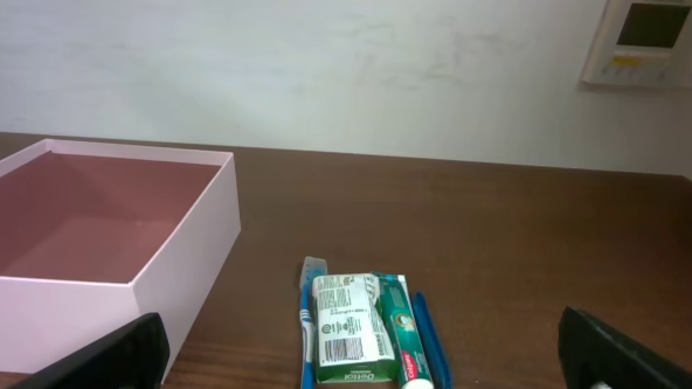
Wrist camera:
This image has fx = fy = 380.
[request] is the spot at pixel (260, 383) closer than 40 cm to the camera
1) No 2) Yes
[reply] 2
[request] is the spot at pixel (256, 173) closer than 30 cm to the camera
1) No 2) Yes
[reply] 1
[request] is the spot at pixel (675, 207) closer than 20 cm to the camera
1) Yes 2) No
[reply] 2
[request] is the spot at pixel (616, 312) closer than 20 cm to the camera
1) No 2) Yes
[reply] 1
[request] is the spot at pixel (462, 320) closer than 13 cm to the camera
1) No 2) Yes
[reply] 1
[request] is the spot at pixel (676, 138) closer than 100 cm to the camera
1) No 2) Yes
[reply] 2
